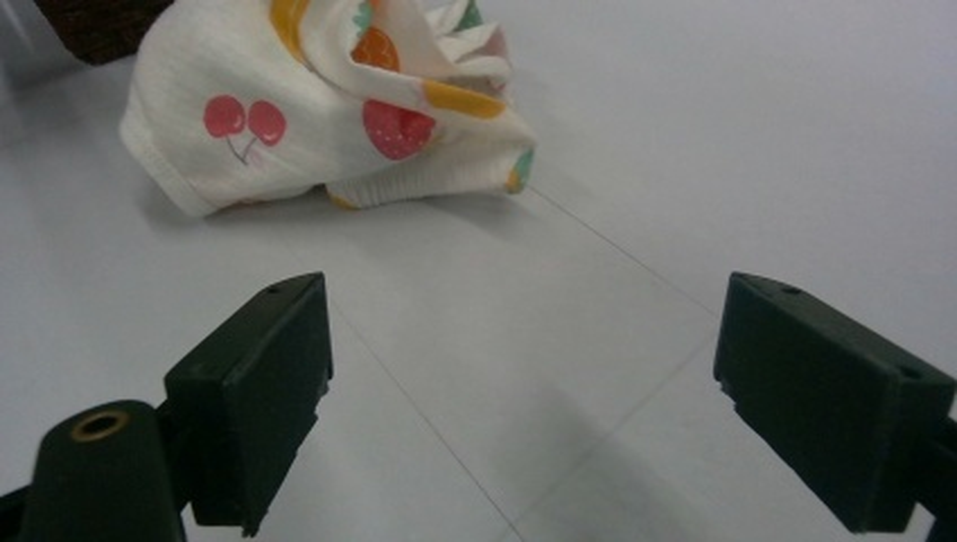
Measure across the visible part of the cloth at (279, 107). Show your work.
True size ≈ 14.3 cm
Edges: (127, 107), (511, 107)
Apparent size = 511 - 127 = 384 px
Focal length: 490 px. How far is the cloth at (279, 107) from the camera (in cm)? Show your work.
Depth = focal length · true size / apparent size = 490 · 14.3 / 384 = 18.2 cm
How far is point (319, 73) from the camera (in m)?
0.169
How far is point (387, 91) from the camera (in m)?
0.160
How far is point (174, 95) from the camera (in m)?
0.170
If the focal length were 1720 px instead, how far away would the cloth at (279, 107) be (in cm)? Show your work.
Depth = focal length · true size / apparent size = 1720 · 14.3 / 384 = 64.1 cm
